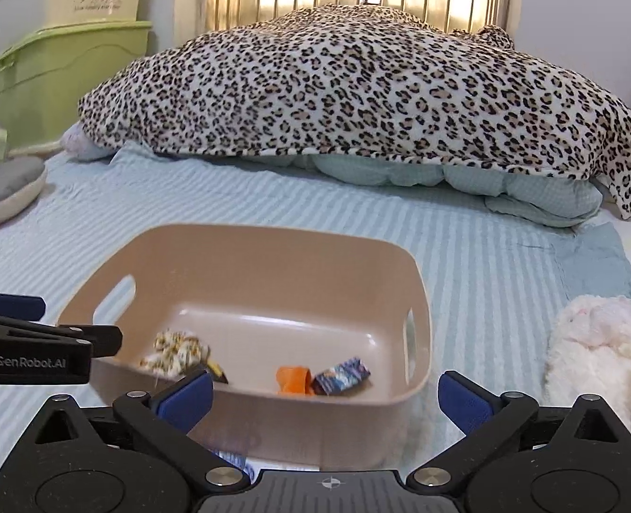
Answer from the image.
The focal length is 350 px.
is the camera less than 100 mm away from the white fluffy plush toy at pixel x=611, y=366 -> no
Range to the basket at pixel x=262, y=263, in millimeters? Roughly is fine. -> 379
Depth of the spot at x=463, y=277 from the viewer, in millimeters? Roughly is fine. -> 480
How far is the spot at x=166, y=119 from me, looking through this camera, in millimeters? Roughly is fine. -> 802
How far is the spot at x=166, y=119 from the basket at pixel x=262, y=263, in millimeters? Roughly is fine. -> 645
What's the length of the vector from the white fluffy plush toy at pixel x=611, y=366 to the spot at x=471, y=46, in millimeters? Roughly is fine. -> 687
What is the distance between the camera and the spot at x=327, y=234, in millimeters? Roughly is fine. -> 353
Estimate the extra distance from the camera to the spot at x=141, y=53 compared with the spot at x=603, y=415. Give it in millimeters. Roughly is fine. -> 1186
